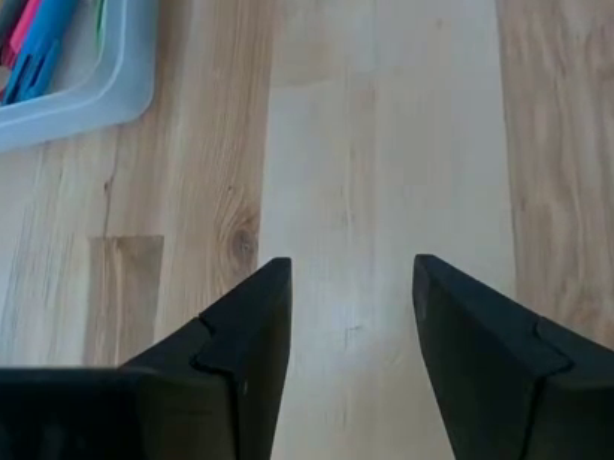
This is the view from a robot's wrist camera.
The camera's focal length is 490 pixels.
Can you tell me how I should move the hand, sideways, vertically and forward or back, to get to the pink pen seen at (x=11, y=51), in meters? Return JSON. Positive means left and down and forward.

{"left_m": 0.163, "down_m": -0.041, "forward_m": 0.157}

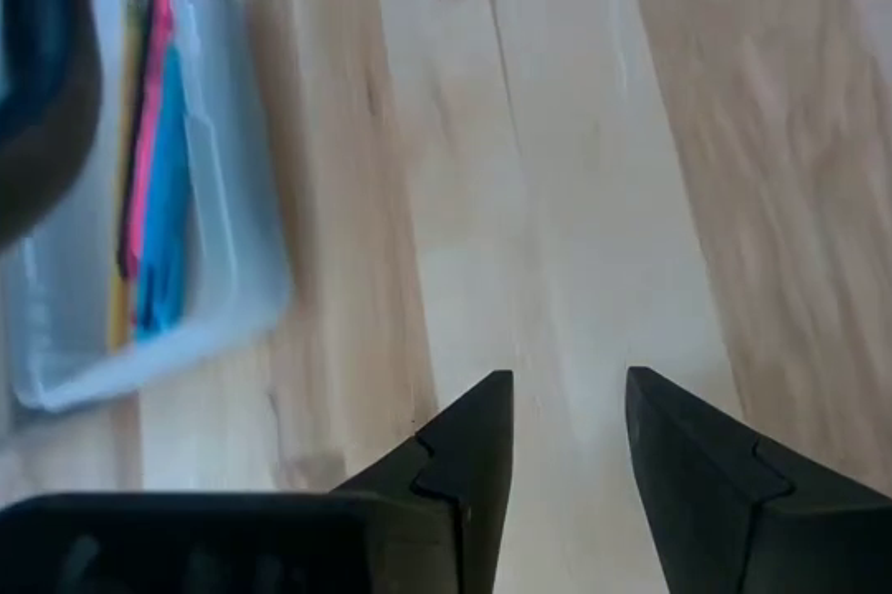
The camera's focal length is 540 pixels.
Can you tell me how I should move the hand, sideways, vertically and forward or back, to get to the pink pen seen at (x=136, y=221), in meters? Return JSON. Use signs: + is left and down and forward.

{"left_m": 0.182, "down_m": -0.009, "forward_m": 0.135}

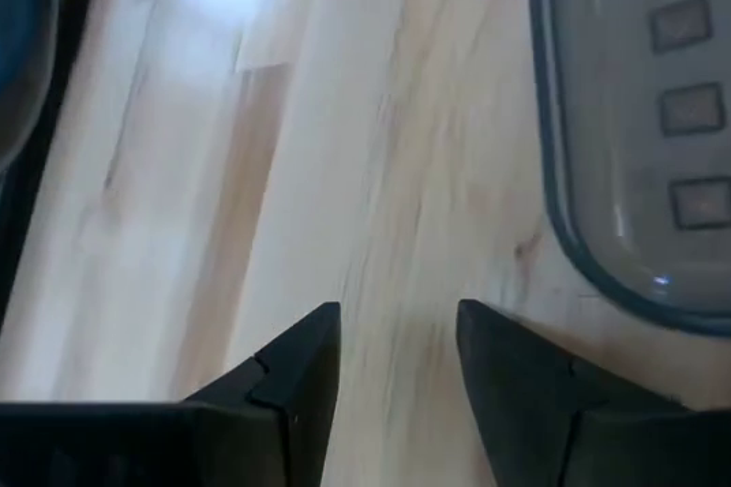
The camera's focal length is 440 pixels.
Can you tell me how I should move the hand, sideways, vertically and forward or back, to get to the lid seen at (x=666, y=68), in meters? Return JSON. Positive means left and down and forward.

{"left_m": -0.056, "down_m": -0.059, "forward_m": 0.007}

